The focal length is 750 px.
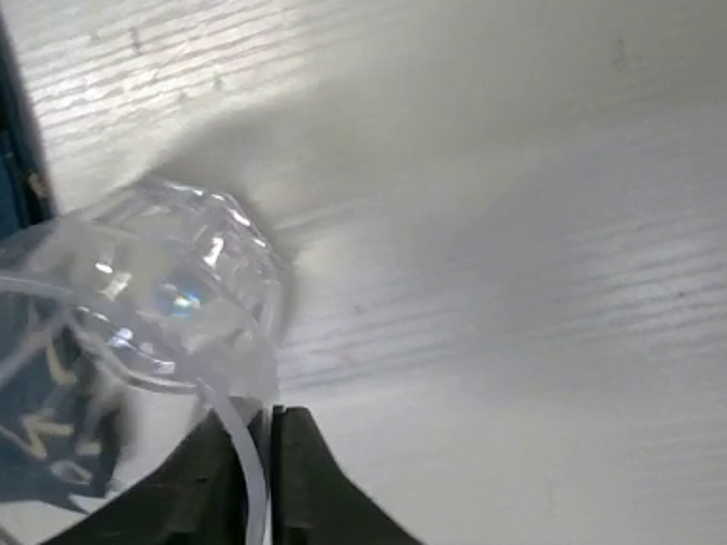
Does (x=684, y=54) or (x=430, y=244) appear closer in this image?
(x=684, y=54)

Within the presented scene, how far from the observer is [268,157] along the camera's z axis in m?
0.194

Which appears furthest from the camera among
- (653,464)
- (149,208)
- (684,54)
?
(653,464)

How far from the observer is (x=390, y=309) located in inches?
8.13

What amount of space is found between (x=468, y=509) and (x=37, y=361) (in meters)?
0.135

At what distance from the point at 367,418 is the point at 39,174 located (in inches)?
4.59

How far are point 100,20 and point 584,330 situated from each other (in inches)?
5.80

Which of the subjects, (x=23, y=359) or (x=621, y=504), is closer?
(x=23, y=359)

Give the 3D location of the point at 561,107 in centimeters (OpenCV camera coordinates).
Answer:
(4.6, -3.8, 18.2)

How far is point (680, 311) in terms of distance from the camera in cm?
19.8

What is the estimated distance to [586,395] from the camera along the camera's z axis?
210 millimetres

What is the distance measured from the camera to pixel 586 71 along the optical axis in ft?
0.586

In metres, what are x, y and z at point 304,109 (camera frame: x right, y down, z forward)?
(-0.015, -0.040, 0.188)

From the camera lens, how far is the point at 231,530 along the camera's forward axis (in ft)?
0.359

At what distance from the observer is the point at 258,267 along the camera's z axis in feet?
0.672

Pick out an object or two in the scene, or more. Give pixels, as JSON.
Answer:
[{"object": "glass", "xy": [73, 351]}]

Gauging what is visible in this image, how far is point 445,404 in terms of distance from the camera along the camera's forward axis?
0.216m

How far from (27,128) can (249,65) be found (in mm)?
65
